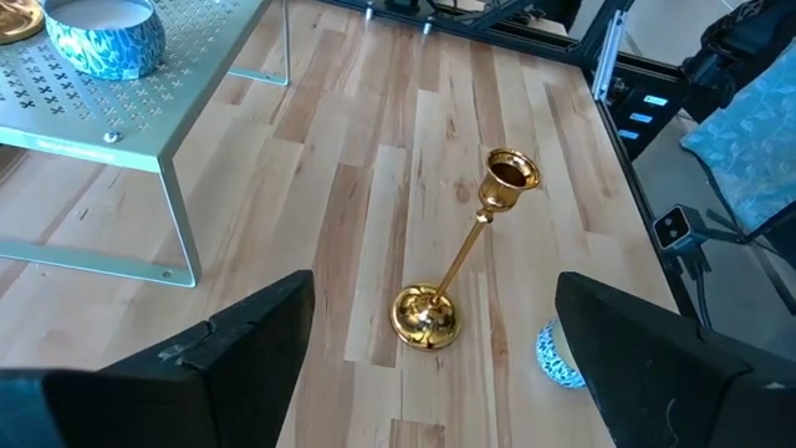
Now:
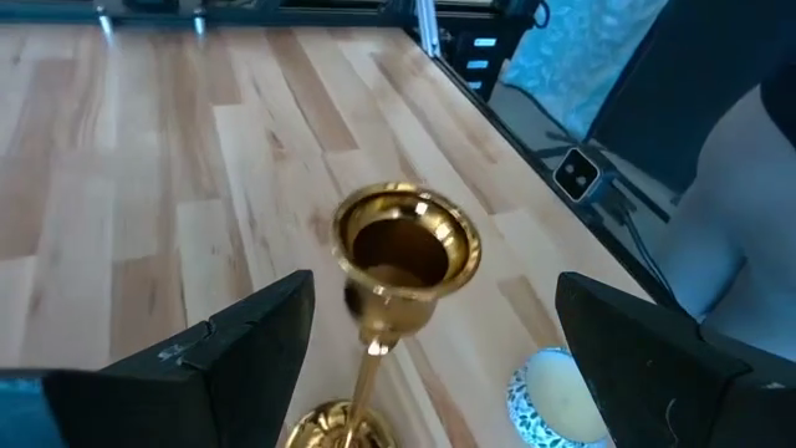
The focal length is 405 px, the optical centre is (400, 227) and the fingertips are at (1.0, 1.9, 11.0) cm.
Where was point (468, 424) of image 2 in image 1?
[506, 337]
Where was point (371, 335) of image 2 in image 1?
[479, 211]
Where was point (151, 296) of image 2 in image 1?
[352, 189]
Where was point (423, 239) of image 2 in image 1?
[518, 175]
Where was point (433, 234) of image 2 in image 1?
[522, 173]
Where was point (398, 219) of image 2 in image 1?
[511, 165]
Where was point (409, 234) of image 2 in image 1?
[513, 173]
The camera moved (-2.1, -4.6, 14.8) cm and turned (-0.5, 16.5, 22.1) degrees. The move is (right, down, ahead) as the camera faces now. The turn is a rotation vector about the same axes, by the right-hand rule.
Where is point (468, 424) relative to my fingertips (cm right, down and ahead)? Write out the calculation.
Match in image 1: (506, 337)
Lens distortion: small
Corrected for the turn = (506, 337) rotated by (0.5, -16.5, -22.1) degrees = (421, 304)
Parallax in y = 304 - 424 = -120 px
Pixels from centre = 304 - 227 = 77 px
Depth = (focal length × move down - pixels from centre × move ahead) / parallax = (405 × (-4.6) - 77 × 14.8) / (-120) = (-1863 - 1139.6) / (-120) = -3002.6 / (-120) = 25.0 cm
Right of the camera = (x - centre x) × depth / focal length = (468 - 400) × 25.0 / 405 = 4.2 cm
Down from the camera = (y - centre y) × depth / focal length = (424 - 227) × 25.0 / 405 = 12.2 cm
From the fingertips = (right, down, depth) - fingertips = (4.2, 12.2, 25.0) - (1.0, 1.9, 11.0) = (3.2, 10.3, 14.0) cm
Is that point where the fingertips would close? no
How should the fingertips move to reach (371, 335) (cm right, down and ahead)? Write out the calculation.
Match in image 1: (479, 211)
Lens distortion: small
Corrected for the turn = (479, 211) rotated by (0.5, -16.5, -22.1) degrees = (352, 202)
Parallax in y = 202 - 335 = -133 px
Pixels from centre = 202 - 227 = -25 px
Depth = (focal length × move down - pixels from centre × move ahead) / parallax = (405 × (-4.6) - (-25) × 14.8) / (-133) = (-1863 - (-370)) / (-133) = -1493 / (-133) = 11.2 cm
Right of the camera = (x - centre x) × depth / focal length = (371 - 400) × 11.2 / 405 = -0.8 cm
Down from the camera = (y - centre y) × depth / focal length = (335 - 227) × 11.2 / 405 = 3.0 cm
From the fingertips = (right, down, depth) - fingertips = (-0.8, 3.0, 11.2) - (1.0, 1.9, 11.0) = (-1.8, 1.1, 0.2) cm
Is that point where the fingertips would close? maybe
